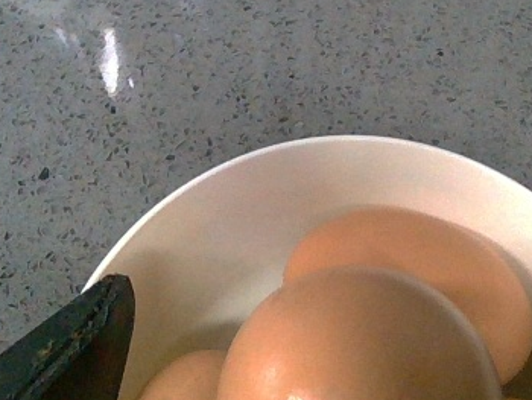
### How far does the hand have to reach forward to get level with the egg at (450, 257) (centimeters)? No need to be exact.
3 cm

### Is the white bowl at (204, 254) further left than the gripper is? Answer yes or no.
yes

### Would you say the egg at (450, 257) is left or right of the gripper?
right

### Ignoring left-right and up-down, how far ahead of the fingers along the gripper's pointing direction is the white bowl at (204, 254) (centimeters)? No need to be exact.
3 cm

